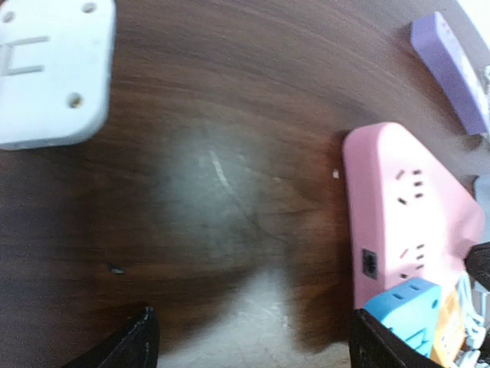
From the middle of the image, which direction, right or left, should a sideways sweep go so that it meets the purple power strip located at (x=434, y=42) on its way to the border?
right
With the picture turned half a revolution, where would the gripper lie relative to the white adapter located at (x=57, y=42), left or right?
left
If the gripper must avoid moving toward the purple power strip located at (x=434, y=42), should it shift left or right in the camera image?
left
